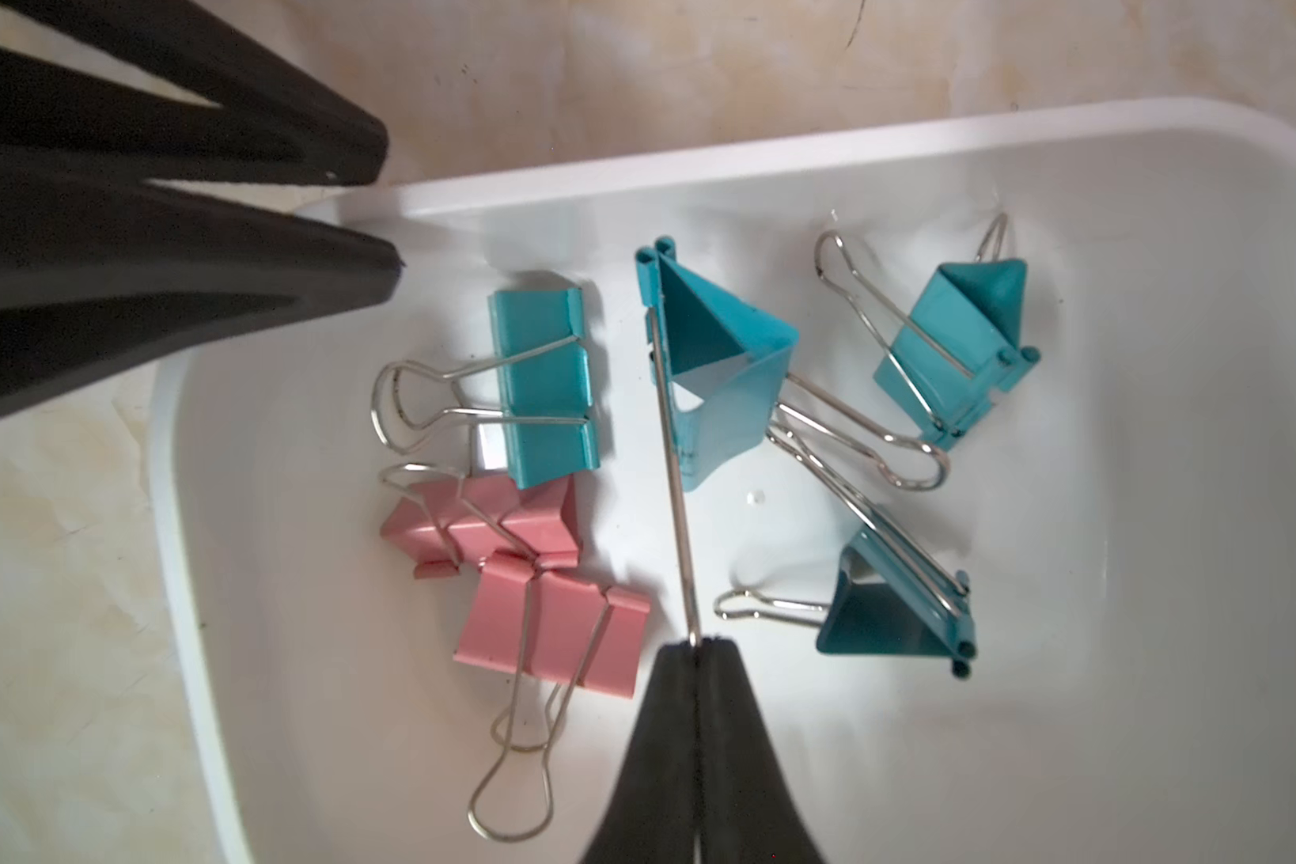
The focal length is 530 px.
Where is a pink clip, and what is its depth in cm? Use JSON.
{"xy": [568, 601], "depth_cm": 15.9}
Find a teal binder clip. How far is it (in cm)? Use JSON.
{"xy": [958, 358], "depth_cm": 12.5}
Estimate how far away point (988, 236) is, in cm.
15.8
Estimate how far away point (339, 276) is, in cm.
9.4
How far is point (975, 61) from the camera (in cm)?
15.9
